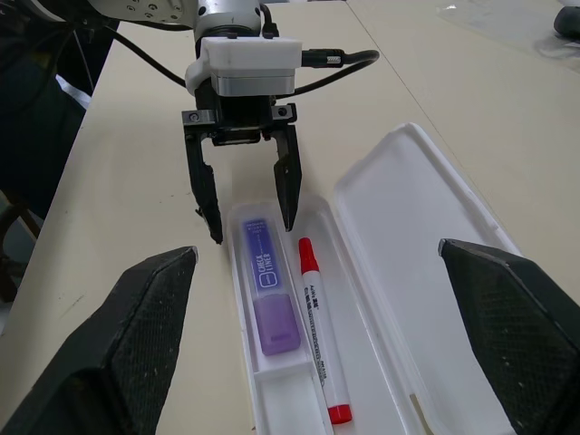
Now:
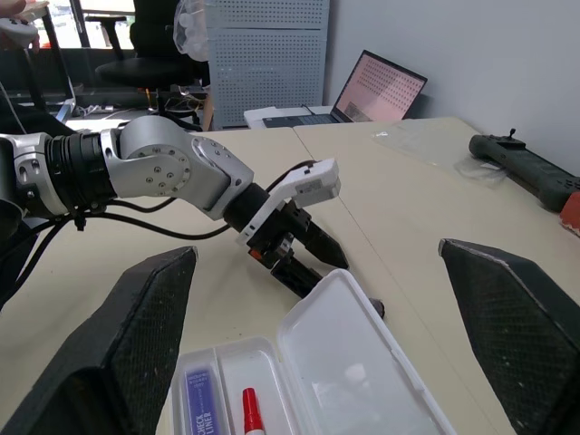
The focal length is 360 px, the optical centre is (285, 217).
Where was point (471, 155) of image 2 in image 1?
[555, 33]
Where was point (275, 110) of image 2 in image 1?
out of view
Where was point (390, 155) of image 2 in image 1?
[457, 31]
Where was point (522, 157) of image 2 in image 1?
out of view
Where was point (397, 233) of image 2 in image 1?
[460, 111]
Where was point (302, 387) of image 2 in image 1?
[357, 240]
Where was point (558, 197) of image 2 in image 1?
out of view
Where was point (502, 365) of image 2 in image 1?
on the gripper
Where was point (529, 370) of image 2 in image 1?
on the gripper
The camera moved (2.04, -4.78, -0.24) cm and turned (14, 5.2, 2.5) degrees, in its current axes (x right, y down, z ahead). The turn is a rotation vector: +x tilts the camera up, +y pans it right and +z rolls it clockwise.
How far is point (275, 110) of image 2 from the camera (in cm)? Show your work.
Same point in image 1: out of view, so can't triangulate
Estimated depth ≈ 131.2 cm
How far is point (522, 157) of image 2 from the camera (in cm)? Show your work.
Same point in image 1: out of view, so can't triangulate
Estimated depth ≈ 61.0 cm
